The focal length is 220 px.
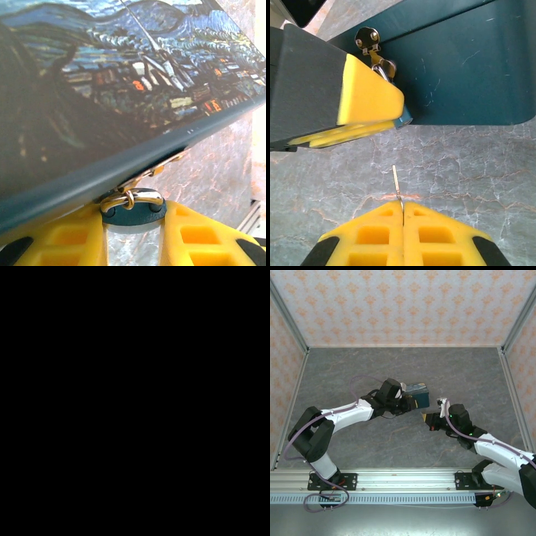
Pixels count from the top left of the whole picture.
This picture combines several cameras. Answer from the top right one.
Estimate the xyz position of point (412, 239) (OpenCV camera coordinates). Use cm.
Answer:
(0.3, 3.1, 6.3)

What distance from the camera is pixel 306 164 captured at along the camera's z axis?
38.3 centimetres

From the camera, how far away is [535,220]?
0.154 m

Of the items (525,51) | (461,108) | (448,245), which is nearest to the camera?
(448,245)

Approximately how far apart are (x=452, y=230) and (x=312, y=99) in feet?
0.261

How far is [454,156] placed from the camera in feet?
0.700

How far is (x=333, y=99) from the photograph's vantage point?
0.100 m

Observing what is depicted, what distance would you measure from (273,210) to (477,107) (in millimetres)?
418

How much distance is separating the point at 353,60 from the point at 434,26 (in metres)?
0.042

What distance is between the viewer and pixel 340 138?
13.6cm

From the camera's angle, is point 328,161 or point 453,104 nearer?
point 453,104

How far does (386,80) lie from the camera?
0.116 meters

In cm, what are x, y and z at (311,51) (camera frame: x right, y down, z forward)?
(-4.3, -3.8, 10.1)

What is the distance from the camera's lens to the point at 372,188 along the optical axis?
0.866 ft

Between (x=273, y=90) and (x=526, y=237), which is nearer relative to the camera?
(x=273, y=90)

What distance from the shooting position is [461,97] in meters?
0.116
